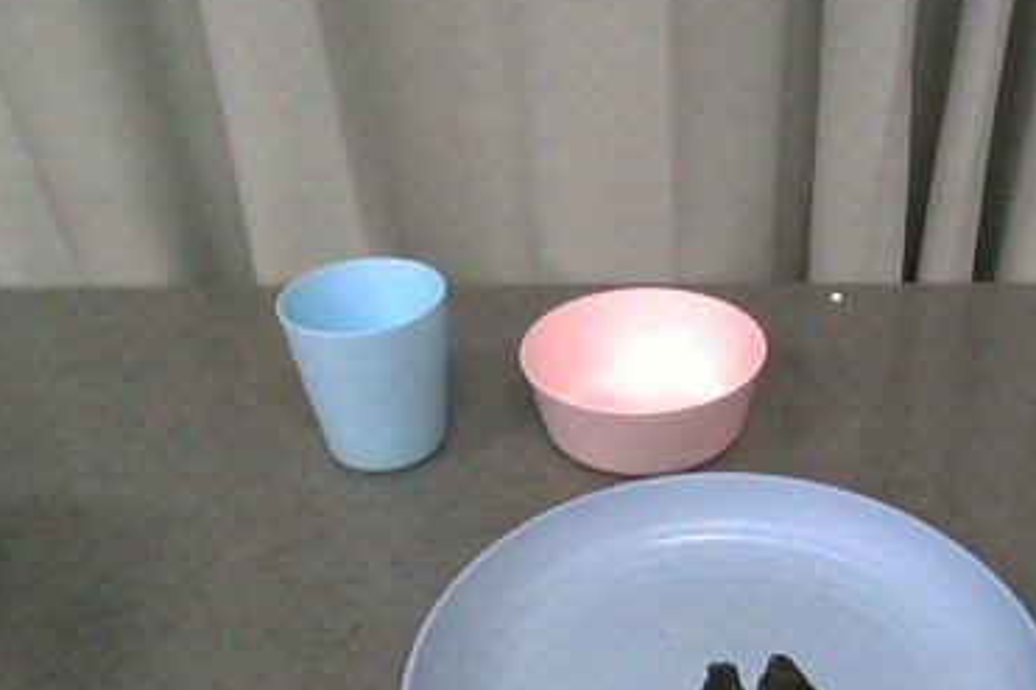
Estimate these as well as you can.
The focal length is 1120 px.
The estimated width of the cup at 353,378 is 6.5 centimeters.
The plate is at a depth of 41.3 centimeters.
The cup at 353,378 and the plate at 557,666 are 16.6 centimeters apart.
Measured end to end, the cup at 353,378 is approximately 10.1 centimeters.
